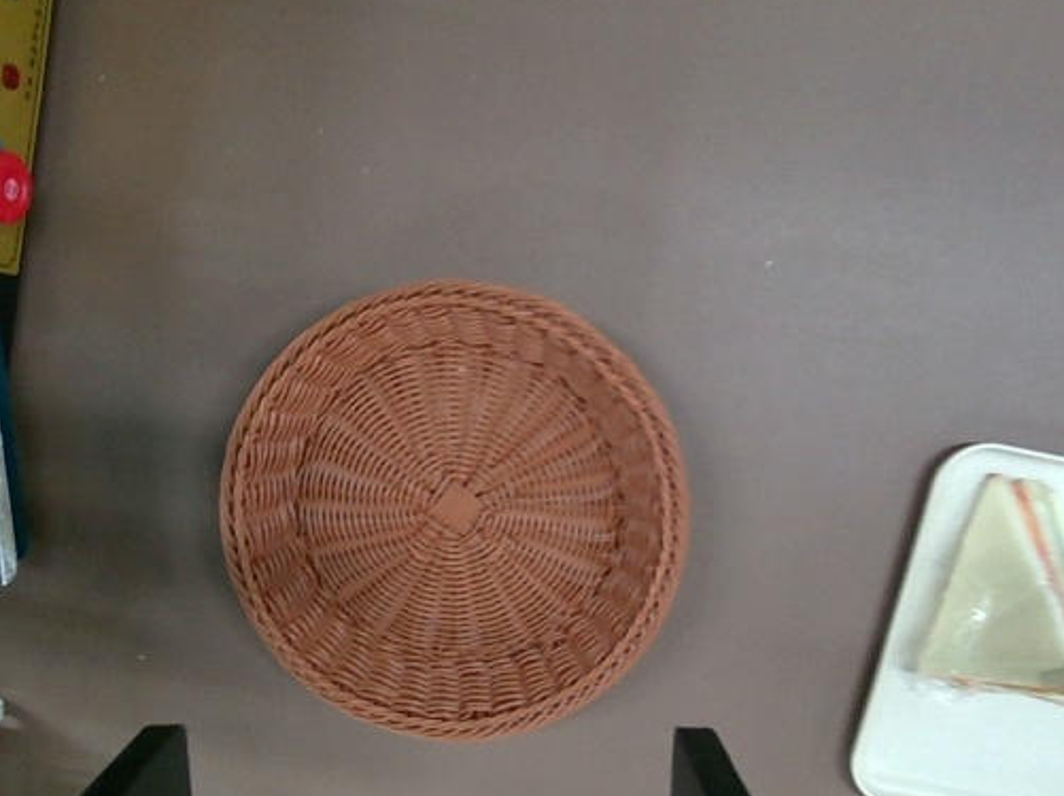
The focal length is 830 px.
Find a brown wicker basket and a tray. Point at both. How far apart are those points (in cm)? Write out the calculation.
Brown wicker basket: at (453, 506), depth ≈ 55.8 cm
Tray: at (1018, 763), depth ≈ 58.0 cm
Difference in the image plane ≈ 43.9 cm
Depth difference = 58.0 - 55.8 = 2.2 cm
Total distance = sqrt(difference in the image plane^2 + depth difference^2) = sqrt(43.9^2 + 2.2^2) = 44.0 cm
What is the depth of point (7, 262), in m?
0.531
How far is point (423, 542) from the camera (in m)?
0.563
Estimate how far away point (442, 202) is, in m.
0.537
